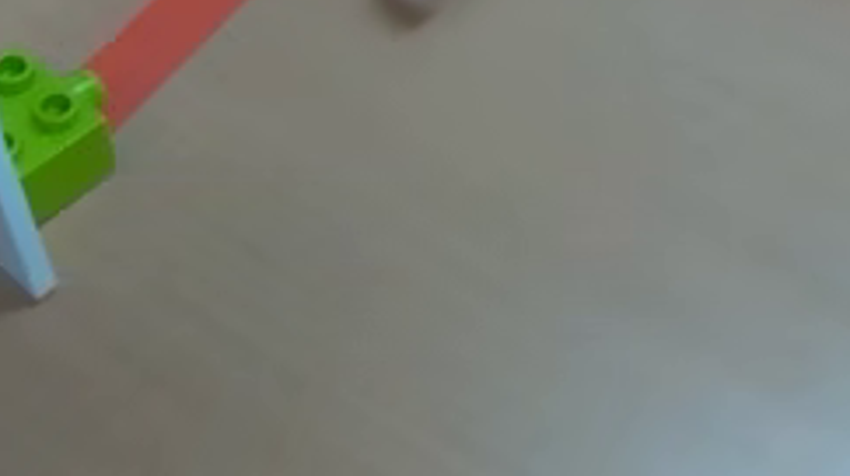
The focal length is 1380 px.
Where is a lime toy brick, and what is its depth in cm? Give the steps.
Position in the image: (43, 127)
Endpoints: (37, 62), (82, 198)
Size in the image = √((82 − 37)² + (198 − 62)²) = 143 px
Actual size ≈ 3.4 cm
Depth = focal length × actual size / size in the image = 1380 × 3.4 / 143 = 32.8 cm
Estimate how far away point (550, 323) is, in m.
0.333
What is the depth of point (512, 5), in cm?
37.9
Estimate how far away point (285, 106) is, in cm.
35.5
